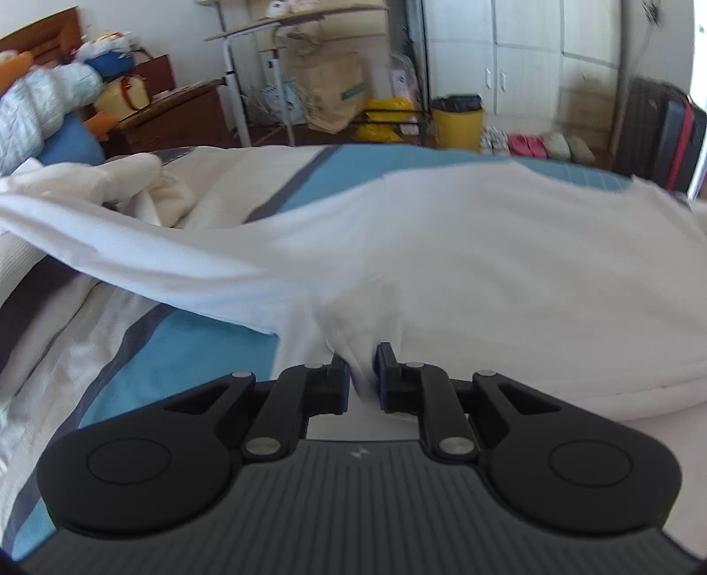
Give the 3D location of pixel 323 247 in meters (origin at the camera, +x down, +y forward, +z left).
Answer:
(-0.022, 0.283, 0.030)

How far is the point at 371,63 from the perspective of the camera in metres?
1.522

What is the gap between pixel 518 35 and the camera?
1.134m

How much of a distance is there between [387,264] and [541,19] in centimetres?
166.5

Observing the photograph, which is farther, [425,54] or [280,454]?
[425,54]

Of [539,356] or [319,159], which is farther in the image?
[319,159]

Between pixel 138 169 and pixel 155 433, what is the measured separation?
0.388 m

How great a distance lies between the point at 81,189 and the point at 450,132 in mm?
1319

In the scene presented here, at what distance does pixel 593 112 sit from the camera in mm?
1269

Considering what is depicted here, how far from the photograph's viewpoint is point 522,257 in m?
0.238

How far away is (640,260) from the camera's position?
0.697ft

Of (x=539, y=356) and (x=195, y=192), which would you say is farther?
(x=195, y=192)

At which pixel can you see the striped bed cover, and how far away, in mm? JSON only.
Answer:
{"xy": [177, 354], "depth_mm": 237}

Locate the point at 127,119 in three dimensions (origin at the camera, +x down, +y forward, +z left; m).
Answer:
(-0.503, 0.802, 0.757)

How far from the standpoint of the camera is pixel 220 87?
3.596 feet

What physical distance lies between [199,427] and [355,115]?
155.6cm

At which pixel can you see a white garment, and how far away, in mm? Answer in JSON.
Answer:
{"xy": [442, 248], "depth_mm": 258}

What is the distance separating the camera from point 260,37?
5.041ft

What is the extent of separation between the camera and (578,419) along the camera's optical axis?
0.061 m
